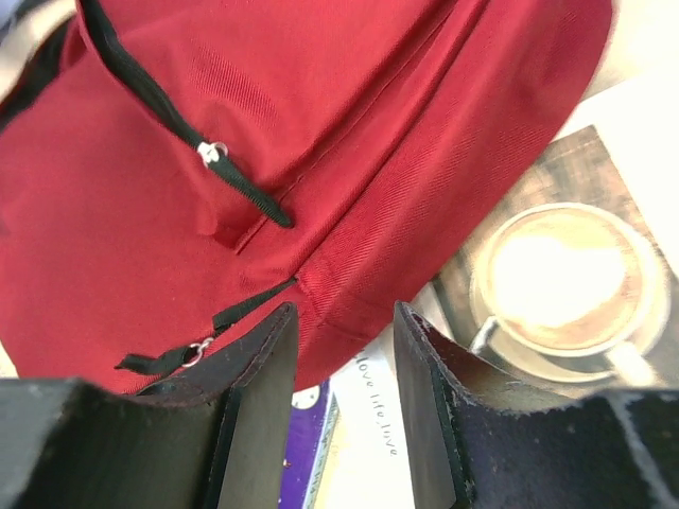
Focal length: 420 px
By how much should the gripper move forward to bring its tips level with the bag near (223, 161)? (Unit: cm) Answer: Around 7.3 centimeters
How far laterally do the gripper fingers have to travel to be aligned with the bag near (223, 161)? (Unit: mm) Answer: Left by 55 millimeters
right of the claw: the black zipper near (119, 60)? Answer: Nope
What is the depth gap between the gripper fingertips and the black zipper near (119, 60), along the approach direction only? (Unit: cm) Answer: Around 12.4 centimeters
